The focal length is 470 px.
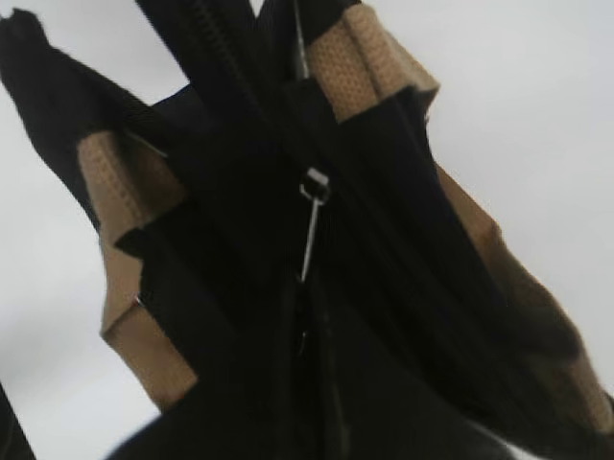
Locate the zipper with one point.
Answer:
(309, 225)

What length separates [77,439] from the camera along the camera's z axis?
0.29 meters

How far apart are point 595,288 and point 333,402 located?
0.33 m

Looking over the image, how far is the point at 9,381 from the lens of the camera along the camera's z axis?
0.961 ft

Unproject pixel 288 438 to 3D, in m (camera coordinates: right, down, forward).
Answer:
(-0.003, 0.027, 0.057)

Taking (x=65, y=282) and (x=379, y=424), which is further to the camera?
(x=65, y=282)

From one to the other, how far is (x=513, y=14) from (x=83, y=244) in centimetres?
34.7

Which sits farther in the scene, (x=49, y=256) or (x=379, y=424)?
(x=49, y=256)

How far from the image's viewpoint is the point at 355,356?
8.0 cm

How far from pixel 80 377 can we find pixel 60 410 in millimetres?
23

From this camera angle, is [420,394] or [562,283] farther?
[562,283]

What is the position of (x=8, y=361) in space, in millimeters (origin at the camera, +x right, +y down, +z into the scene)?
(-187, 93, 294)

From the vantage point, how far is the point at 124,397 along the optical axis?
0.30 meters

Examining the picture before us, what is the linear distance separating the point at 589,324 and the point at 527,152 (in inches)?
5.03

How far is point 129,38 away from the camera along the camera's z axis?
1.065 ft

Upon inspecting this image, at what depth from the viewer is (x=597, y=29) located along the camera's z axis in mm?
361

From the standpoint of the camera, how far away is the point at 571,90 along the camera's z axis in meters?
0.35

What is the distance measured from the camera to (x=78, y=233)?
0.31 m
